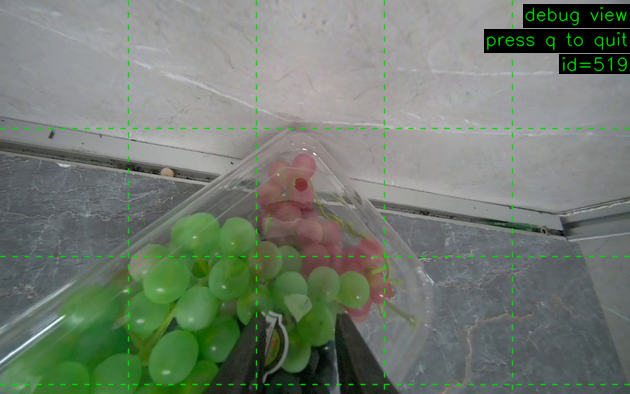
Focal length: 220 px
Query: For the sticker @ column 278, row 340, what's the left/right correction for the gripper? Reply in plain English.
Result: It's 9 mm left.
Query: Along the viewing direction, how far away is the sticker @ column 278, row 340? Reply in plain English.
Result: Approximately 76 mm.
